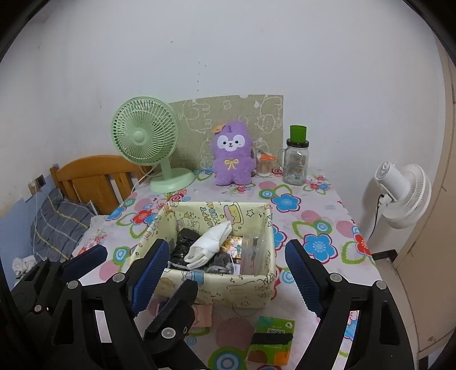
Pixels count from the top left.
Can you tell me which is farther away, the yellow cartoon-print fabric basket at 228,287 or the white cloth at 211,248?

The white cloth.

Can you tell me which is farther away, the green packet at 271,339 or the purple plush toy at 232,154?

The purple plush toy.

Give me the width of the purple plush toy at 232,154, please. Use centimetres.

12.9 cm.

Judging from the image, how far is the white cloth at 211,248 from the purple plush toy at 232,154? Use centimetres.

36.4 cm.

